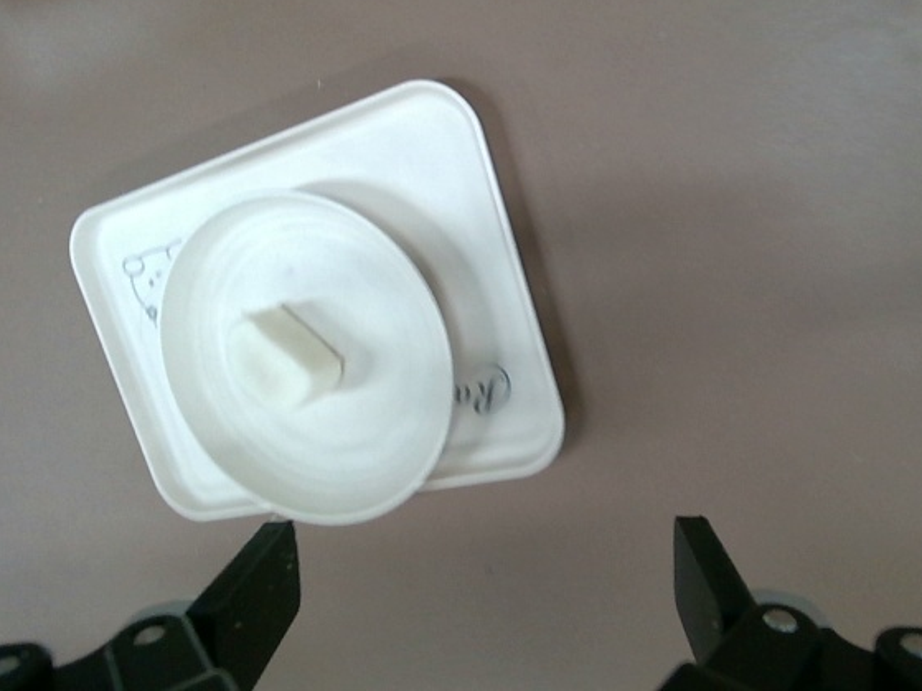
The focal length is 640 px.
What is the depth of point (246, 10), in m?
0.36
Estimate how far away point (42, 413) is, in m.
0.49
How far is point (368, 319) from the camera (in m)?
0.38
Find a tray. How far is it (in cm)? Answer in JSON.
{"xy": [492, 230], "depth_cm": 34.7}
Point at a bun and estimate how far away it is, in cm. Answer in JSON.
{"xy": [294, 353], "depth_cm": 35.6}
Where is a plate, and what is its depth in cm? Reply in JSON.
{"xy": [352, 437], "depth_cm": 40.1}
